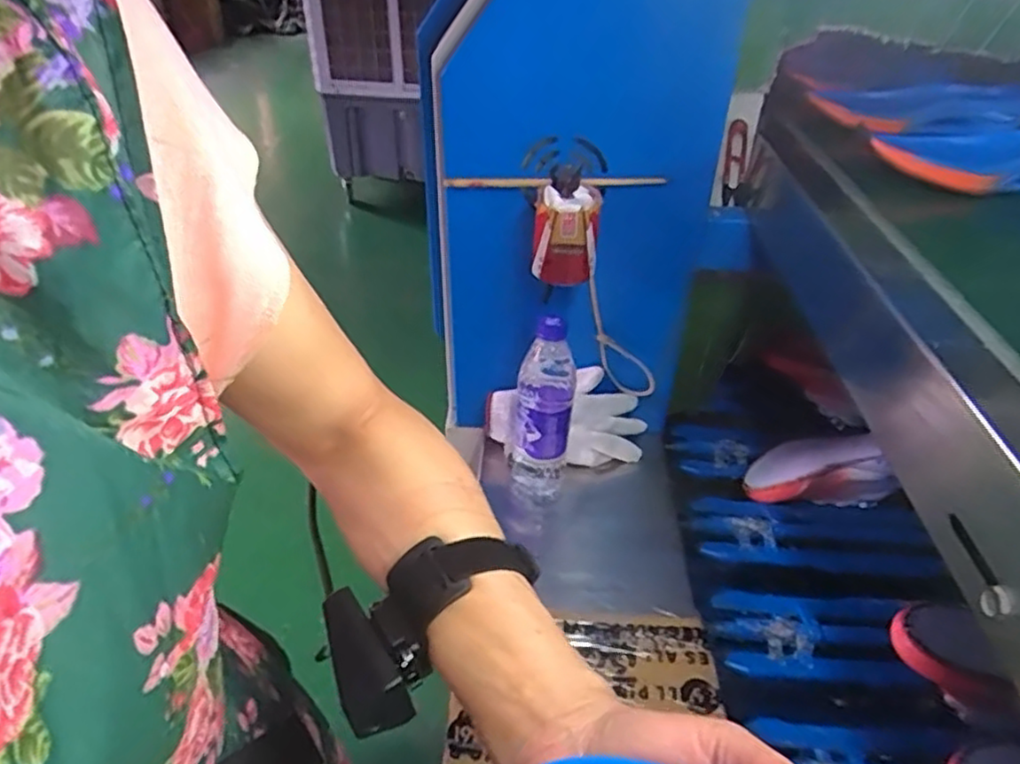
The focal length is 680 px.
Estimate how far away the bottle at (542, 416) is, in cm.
77.5
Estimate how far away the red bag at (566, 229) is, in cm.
70.2
